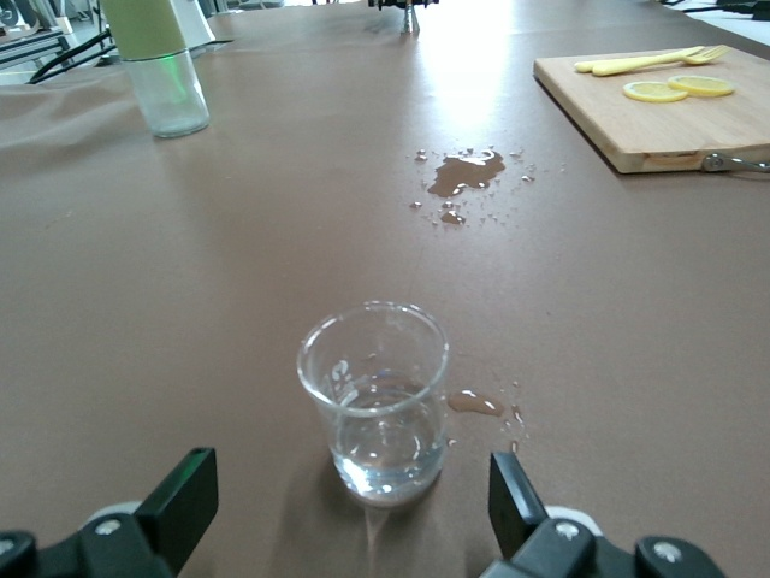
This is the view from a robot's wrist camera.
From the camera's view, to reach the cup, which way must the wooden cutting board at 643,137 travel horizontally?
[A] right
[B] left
[B]
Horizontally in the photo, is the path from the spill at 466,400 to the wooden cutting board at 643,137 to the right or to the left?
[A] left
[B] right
[B]
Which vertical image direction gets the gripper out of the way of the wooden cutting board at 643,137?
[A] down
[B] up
[A]
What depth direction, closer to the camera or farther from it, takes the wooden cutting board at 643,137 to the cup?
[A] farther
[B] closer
[B]
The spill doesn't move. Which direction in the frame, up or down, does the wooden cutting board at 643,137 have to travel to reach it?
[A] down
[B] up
[A]
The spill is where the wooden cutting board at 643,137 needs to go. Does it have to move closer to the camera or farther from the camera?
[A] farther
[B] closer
[B]
